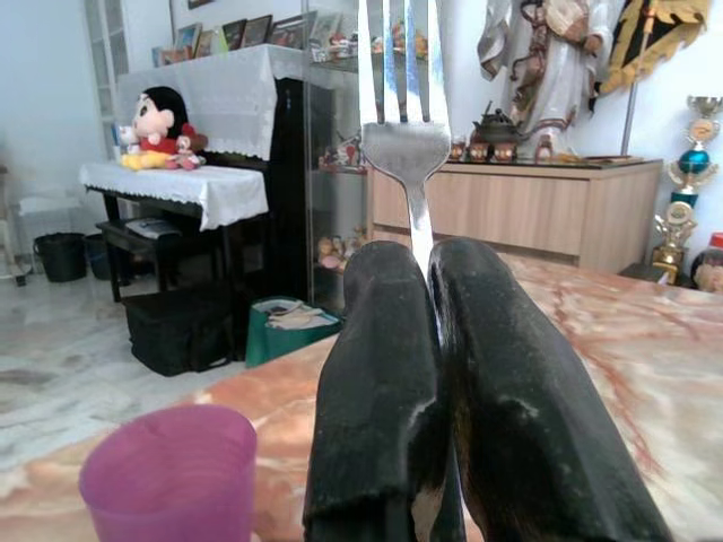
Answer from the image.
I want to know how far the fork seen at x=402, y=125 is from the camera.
approx. 4.7 in
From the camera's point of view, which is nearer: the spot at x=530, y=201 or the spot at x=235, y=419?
the spot at x=235, y=419
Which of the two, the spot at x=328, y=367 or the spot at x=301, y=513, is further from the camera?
the spot at x=301, y=513
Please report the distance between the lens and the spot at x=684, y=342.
approx. 23.1 in
